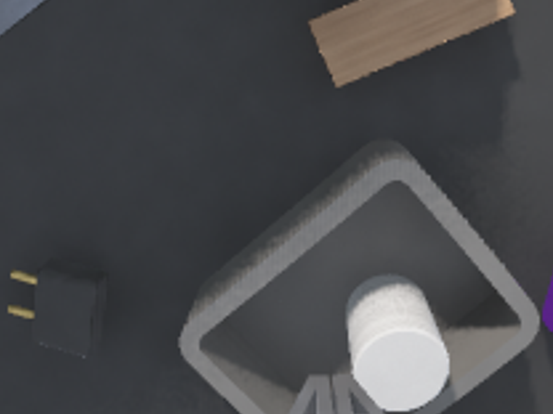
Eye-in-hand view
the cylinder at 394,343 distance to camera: 10.1 inches.
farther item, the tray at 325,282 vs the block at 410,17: The tray.
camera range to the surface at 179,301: 12.8 inches.
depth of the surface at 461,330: 12.2 inches.
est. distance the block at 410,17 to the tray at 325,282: 5.0 inches.
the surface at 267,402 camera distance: 11.6 inches.
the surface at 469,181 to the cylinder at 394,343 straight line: 3.5 inches.
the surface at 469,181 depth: 11.9 inches.
